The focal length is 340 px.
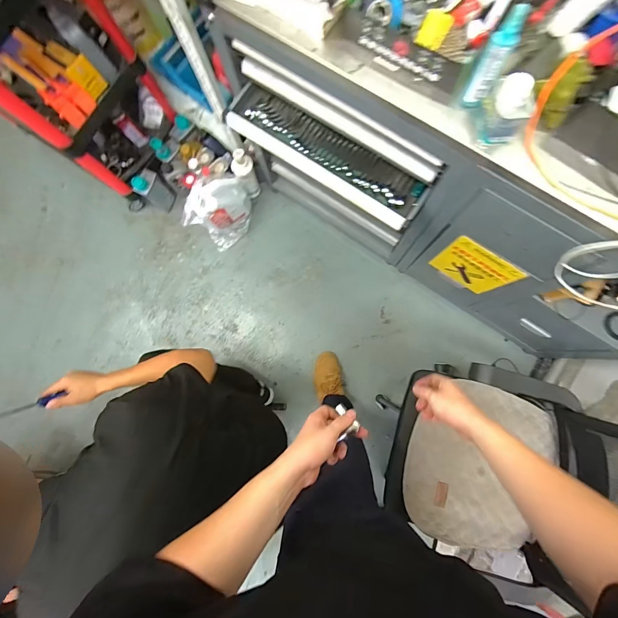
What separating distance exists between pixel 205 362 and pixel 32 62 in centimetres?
120.6

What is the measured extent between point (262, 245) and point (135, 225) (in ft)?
1.917

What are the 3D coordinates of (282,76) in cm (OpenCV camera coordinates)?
(-6.6, -57.8, 85.1)

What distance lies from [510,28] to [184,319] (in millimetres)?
1425

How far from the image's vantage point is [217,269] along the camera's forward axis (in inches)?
62.15

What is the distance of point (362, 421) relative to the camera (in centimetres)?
147.2

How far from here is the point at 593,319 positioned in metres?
0.960

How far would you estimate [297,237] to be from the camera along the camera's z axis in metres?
1.603

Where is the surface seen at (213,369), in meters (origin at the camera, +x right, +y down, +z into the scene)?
(-0.238, 0.153, 0.861)

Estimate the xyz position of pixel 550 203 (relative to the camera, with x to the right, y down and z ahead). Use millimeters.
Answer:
(459, -200, 645)

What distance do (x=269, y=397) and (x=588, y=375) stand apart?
123.2 cm

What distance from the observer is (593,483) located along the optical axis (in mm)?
878

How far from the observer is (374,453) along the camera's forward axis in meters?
1.464

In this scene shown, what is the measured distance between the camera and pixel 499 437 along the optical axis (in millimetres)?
485

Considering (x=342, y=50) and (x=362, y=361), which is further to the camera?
(x=362, y=361)

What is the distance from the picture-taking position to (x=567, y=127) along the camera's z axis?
2.047 ft

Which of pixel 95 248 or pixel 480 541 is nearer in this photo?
pixel 480 541

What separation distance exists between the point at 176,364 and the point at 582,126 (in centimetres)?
96.0

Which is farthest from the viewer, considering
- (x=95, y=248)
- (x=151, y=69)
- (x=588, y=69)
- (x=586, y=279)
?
(x=95, y=248)

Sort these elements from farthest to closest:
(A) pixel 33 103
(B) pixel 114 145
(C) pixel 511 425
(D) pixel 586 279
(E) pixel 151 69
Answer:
(B) pixel 114 145 > (E) pixel 151 69 > (A) pixel 33 103 > (C) pixel 511 425 > (D) pixel 586 279

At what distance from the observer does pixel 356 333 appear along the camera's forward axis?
1508mm

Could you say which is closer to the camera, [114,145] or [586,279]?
[586,279]

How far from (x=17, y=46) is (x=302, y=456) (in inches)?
61.15
